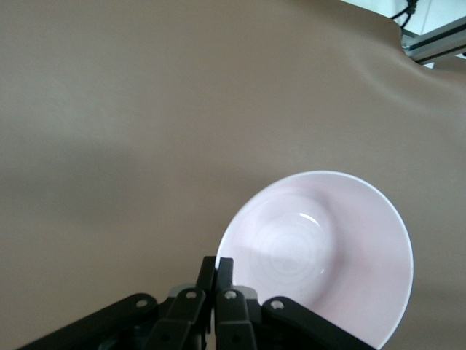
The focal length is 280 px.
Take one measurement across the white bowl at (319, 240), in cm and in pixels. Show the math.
Physical size ≈ 10.3 cm
Opposite edges: (238, 212), (412, 280)
Size in the image = sqrt((412 - 238)^2 + (280 - 212)^2) = 187 px
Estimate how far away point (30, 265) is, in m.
0.42
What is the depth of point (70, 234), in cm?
42.9
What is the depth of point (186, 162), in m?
0.46
